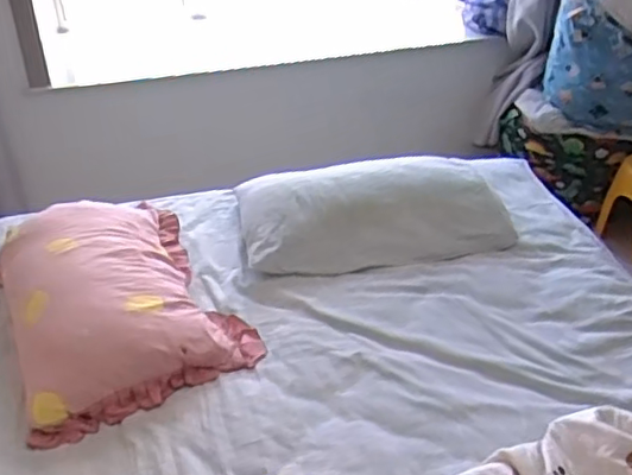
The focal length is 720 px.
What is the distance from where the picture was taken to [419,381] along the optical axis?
1394 millimetres

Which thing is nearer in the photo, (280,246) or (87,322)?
(87,322)

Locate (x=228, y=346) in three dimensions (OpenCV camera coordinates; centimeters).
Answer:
(-17.7, 22.1, 146.6)

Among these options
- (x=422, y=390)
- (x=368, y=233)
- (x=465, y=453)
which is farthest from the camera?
(x=368, y=233)

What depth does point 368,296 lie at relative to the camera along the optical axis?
1.618 meters

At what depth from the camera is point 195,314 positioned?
1484 millimetres

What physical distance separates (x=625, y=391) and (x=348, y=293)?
1.968 feet

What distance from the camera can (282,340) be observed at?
150.9 centimetres

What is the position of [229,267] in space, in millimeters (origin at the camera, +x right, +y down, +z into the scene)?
(-207, 73, 1732)

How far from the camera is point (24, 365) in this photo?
137.6cm

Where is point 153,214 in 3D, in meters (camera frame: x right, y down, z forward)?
(-0.437, -0.062, 1.933)

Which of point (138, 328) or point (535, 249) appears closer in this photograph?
point (138, 328)

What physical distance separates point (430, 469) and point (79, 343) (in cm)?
68.7

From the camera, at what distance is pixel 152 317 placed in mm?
1417

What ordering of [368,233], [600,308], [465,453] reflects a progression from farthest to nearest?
1. [368,233]
2. [600,308]
3. [465,453]

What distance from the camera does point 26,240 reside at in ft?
5.386

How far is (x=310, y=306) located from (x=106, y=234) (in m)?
0.495

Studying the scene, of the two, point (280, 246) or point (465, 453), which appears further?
point (280, 246)

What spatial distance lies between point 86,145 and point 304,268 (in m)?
1.508

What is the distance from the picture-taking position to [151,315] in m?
1.420

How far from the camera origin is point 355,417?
4.273 feet

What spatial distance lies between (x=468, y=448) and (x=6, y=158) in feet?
6.915

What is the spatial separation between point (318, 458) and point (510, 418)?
0.354 metres
